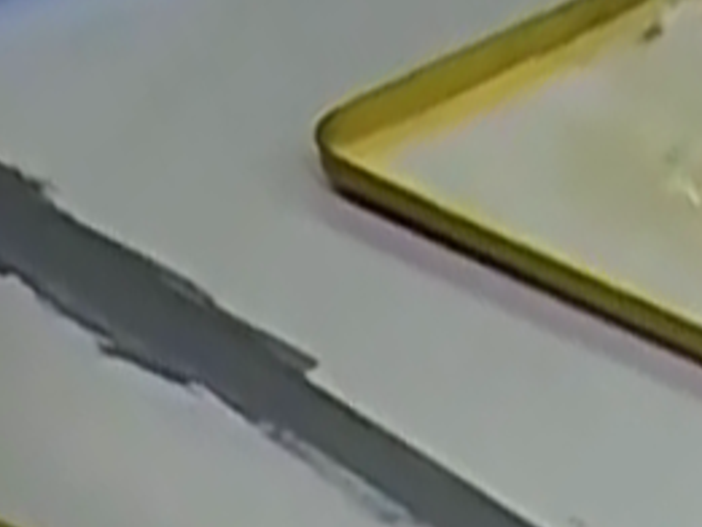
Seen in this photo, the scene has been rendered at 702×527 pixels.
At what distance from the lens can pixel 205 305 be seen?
57.3 centimetres

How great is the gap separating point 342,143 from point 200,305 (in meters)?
0.102

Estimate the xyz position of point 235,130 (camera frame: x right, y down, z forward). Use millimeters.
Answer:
(-41, -47, 773)

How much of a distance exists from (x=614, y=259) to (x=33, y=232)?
0.173 m

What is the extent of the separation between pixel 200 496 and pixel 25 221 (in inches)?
4.83

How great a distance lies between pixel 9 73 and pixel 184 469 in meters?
0.250

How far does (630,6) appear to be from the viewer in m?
0.739

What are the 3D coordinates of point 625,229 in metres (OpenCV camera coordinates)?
(0.080, -0.010, 0.621)

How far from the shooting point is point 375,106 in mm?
666

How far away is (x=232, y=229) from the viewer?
2.631 ft

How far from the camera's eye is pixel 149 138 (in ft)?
2.411

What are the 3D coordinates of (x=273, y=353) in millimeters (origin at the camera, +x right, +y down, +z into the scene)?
(-20, 24, 565)

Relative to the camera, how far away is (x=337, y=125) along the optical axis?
2.147ft

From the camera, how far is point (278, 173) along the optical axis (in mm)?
808

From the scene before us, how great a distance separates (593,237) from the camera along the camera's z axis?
61.5 cm

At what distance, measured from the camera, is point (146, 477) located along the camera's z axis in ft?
1.932
